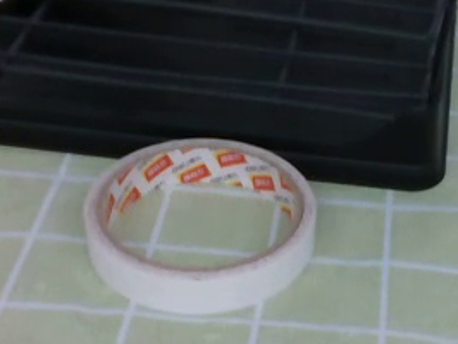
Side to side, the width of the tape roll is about nine centimetres.
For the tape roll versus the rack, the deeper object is the rack.
